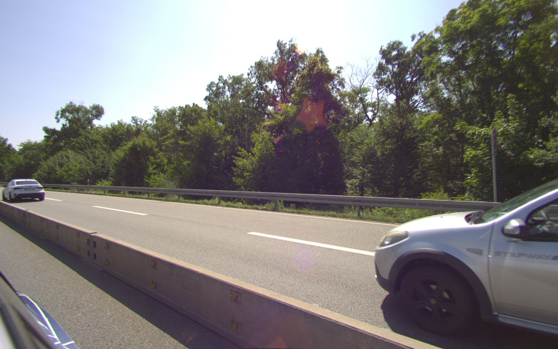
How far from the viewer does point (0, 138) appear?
74444mm

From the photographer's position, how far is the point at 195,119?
27.1 metres

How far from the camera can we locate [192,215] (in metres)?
11.5

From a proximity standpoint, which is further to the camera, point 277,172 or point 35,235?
point 277,172

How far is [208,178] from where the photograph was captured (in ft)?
80.9

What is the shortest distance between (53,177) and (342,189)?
140ft

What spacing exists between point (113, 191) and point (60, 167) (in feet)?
91.2

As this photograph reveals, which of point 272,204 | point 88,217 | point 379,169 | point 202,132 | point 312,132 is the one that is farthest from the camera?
point 202,132

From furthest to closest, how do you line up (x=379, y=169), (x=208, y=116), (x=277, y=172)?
(x=208, y=116) → (x=379, y=169) → (x=277, y=172)

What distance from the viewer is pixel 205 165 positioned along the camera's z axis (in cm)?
2507

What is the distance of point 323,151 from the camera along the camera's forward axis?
20.4 m

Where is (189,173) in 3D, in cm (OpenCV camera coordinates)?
(-691, 2, 2368)

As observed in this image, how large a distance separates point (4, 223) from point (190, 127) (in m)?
19.7

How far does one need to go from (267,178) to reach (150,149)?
19085 mm

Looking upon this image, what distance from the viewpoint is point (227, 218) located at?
10.6 meters

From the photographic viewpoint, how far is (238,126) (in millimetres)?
28218

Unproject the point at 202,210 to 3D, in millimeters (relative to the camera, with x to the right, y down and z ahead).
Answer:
(-3381, 1663, 13500)

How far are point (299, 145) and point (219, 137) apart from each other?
28.4ft

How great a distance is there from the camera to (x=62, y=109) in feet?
207

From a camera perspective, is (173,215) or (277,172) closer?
(173,215)

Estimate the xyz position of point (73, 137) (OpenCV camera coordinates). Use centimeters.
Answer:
(-4244, -748, 6113)

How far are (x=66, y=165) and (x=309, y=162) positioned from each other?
1660 inches

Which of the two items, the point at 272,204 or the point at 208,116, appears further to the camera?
the point at 208,116
